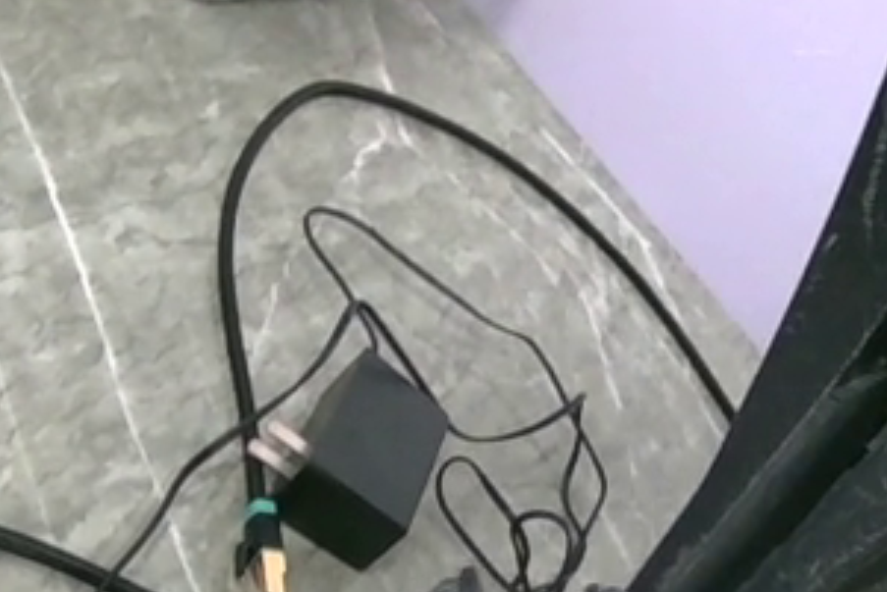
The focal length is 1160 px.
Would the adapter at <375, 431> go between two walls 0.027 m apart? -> No
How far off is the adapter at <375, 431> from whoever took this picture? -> 41.9 cm or so.
